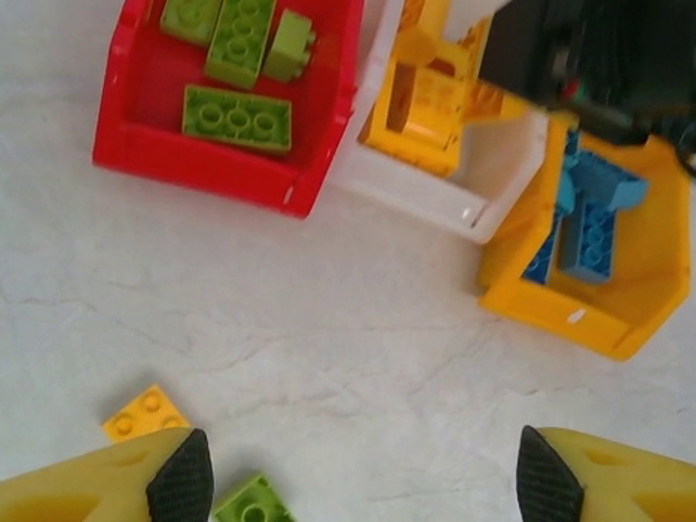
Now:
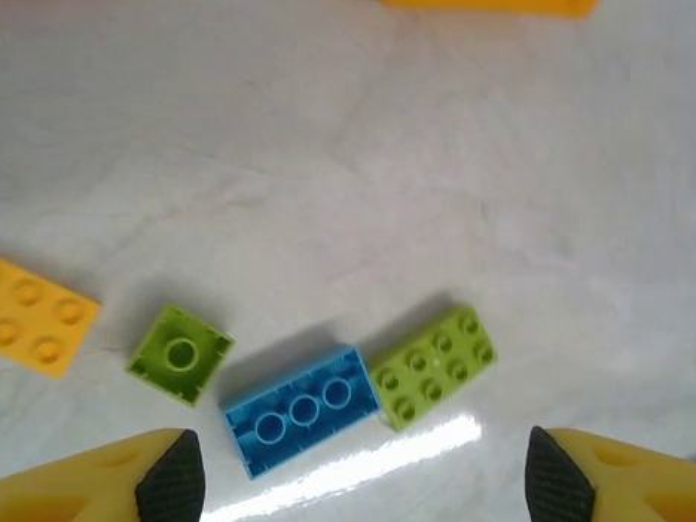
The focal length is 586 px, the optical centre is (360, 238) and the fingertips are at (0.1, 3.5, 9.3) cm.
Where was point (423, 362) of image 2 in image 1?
out of view
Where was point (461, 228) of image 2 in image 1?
[488, 495]
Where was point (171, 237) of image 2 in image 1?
[275, 420]
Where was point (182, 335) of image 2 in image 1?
[259, 502]
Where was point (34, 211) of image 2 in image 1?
[193, 367]
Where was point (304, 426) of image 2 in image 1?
out of view
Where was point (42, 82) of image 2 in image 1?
[236, 280]
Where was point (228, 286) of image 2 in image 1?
[300, 475]
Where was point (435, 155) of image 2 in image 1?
[483, 427]
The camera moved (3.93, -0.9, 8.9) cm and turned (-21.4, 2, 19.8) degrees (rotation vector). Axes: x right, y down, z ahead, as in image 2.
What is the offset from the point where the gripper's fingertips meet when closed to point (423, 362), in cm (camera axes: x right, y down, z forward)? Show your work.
In image 1: out of view, so can't triangulate
Estimated depth: about 27.2 cm
Right of the camera = (x - centre x) * depth / focal length = (423 - 360) * 27.2 / 586 = 2.9 cm
Down from the camera = (y - centre y) * depth / focal length = (362 - 238) * 27.2 / 586 = 5.8 cm
From the fingertips = (right, down, depth) - fingertips = (2.9, 5.8, 27.2) - (0.1, 3.5, 9.3) = (2.8, 2.3, 17.9) cm
Between the fingers? no
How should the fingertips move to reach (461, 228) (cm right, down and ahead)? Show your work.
In image 1: (488, 495)
Lens distortion: small
Without the rotation = (488, 495) rotated by (21.4, -2, -19.8) degrees = (496, 215)
Shift in x = 496 - 461 = 35 px
Pixels from centre = 496 - 360 = 136 px
Depth = (focal length * move right - pixels from centre * move ahead) / shift = (586 * 3.93 - 136 * 8.9) / 35 = (2302.98 - 1210.4) / 35 = 1092.58 / 35 = 31.2 cm
Right of the camera = (x - centre x) * depth / focal length = (461 - 360) * 31.2 / 586 = 5.4 cm
Down from the camera = (y - centre y) * depth / focal length = (228 - 238) * 31.2 / 586 = -0.5 cm
From the fingertips = (right, down, depth) - fingertips = (5.4, -0.5, 31.2) - (0.1, 3.5, 9.3) = (5.3, -4.0, 21.9) cm
Between the fingers? no
